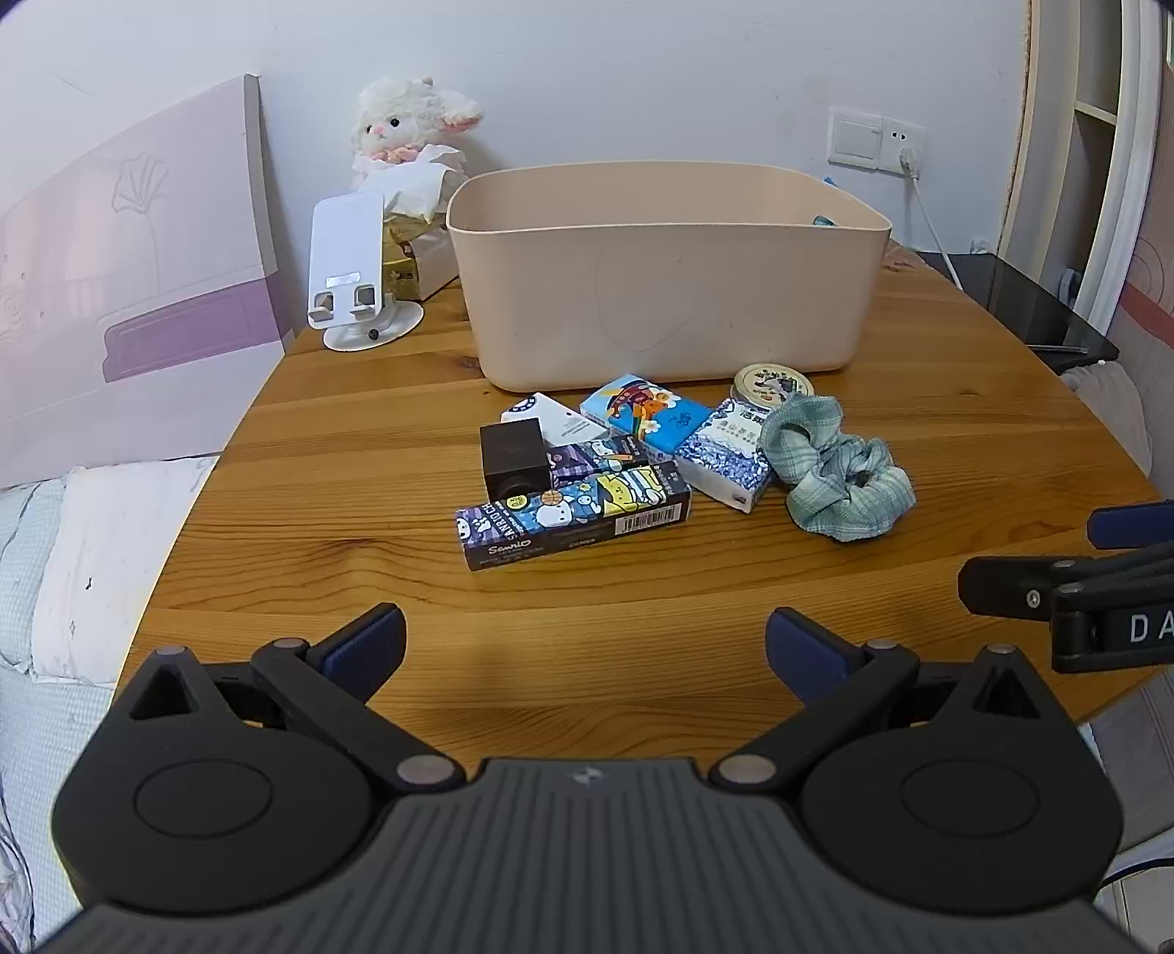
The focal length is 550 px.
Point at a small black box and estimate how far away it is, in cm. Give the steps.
Pixel: (514, 459)
Edge pixels: (482, 465), (546, 454)
Apparent size = sqrt((546 - 482)^2 + (465 - 454)^2) = 65 px
True size ≈ 3.2 cm
Distance = focal length * true size / apparent size = 550 * 3.2 / 65 = 27.1 cm
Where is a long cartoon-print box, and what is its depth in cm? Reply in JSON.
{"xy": [577, 517], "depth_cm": 25.0}
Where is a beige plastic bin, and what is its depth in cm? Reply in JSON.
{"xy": [665, 293], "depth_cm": 30.1}
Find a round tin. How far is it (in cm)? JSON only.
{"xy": [771, 384], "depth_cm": 32.7}
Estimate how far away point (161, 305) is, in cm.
58.3
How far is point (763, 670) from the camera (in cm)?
21.2
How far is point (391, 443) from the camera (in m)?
0.333
